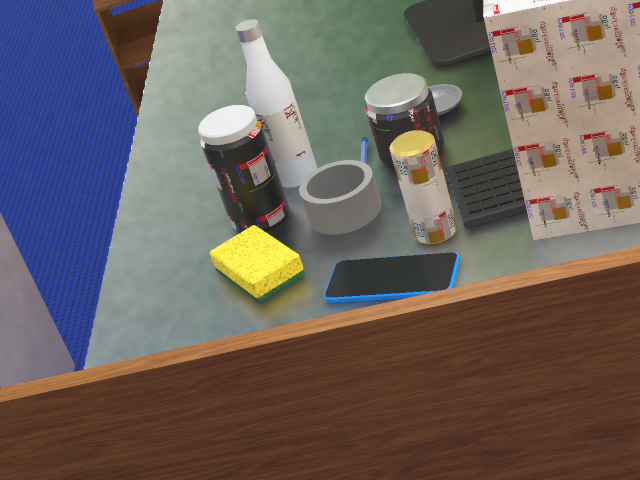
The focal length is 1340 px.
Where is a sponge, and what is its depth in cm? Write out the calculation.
Location: (257, 263)
Endpoints: (229, 280), (284, 245)
Span in the image = √((284 - 229)² + (280 - 245)²) = 65 px
Actual span ≈ 8.0 cm
Distance = focal length × actual span / span in the image = 1340 × 8.0 / 65 = 164.9 cm
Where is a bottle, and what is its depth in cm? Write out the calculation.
Location: (275, 108)
Endpoints: (253, 109), (293, 96)
Span in the image = √((293 - 253)² + (109 - 96)²) = 42 px
Actual span ≈ 5.5 cm
Distance = focal length × actual span / span in the image = 1340 × 5.5 / 42 = 175.5 cm
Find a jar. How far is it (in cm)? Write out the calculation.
Location: (243, 168)
Endpoints: (222, 108), (264, 229)
Span in the image = √((264 - 222)² + (229 - 108)²) = 128 px
Actual span ≈ 16.3 cm
Distance = focal length × actual span / span in the image = 1340 × 16.3 / 128 = 170.6 cm
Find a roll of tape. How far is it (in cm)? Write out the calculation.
Location: (345, 207)
Endpoints: (305, 209), (375, 185)
Span in the image = √((375 - 305)² + (209 - 185)²) = 74 px
Actual span ≈ 9.3 cm
Distance = focal length × actual span / span in the image = 1340 × 9.3 / 74 = 168.4 cm
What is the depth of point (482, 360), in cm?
114.6
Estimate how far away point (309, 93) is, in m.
2.009
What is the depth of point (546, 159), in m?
1.493
